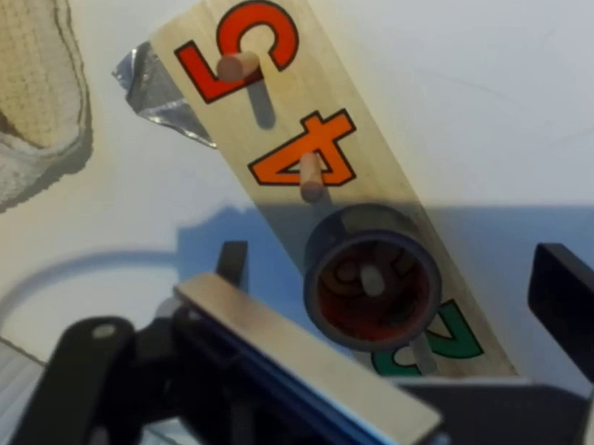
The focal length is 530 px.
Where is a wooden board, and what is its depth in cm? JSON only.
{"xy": [255, 17], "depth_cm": 17.9}
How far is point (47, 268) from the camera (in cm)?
22.4
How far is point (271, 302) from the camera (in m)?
0.223
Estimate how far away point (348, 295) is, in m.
0.198
